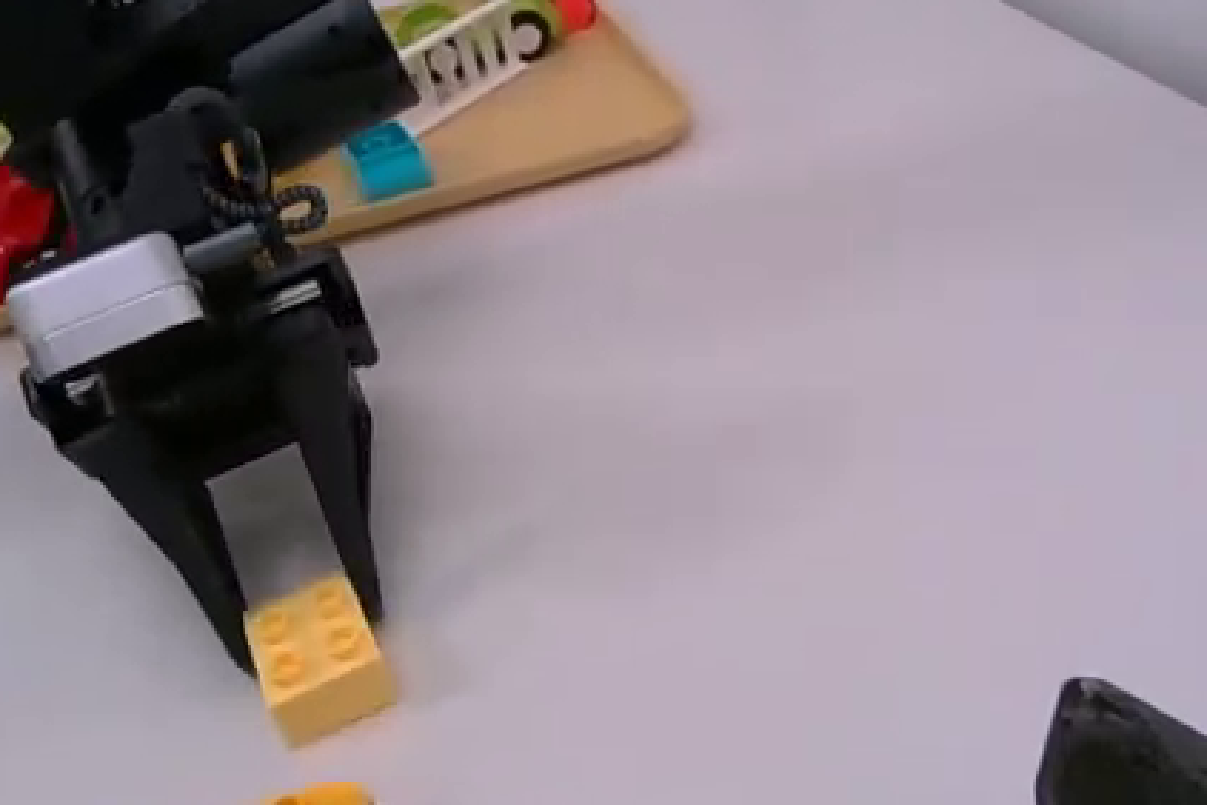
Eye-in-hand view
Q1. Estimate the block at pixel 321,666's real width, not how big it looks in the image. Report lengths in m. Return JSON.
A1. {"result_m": 0.032}

